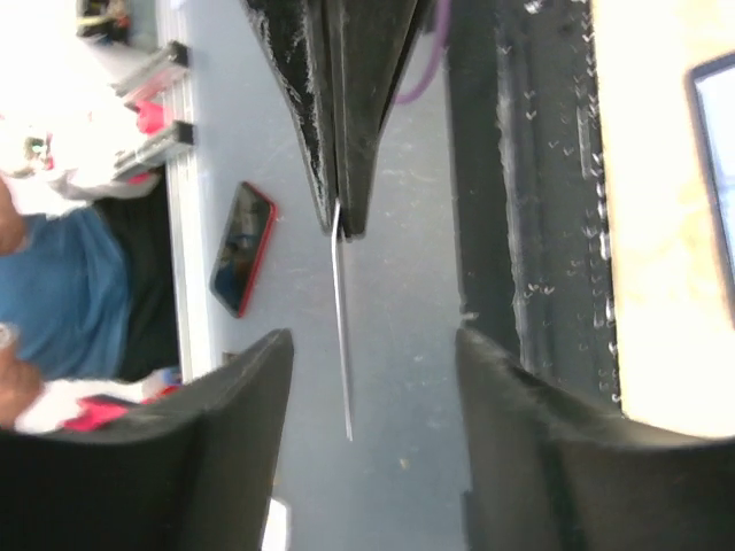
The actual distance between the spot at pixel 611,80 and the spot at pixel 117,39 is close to 248 centimeters.
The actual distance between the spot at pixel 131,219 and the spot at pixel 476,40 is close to 80 centimeters.
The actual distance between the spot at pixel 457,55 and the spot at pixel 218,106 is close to 35 centimeters.
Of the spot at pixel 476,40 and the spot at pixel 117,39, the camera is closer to the spot at pixel 476,40.
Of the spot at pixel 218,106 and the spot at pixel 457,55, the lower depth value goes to the spot at pixel 457,55.
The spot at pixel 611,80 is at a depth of 29 centimeters.
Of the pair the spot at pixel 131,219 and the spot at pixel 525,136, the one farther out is the spot at pixel 131,219.
